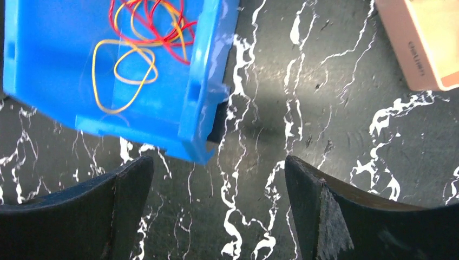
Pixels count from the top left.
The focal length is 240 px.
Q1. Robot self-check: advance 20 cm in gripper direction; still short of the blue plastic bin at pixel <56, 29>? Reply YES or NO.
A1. NO.

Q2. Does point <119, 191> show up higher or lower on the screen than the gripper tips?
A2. In the photo, point <119, 191> appears lower than the gripper tips.

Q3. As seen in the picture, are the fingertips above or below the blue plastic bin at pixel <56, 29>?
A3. The fingertips appear below the blue plastic bin at pixel <56, 29> in the picture.

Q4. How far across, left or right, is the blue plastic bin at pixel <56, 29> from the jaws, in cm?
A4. Looks like 13.0 cm left.

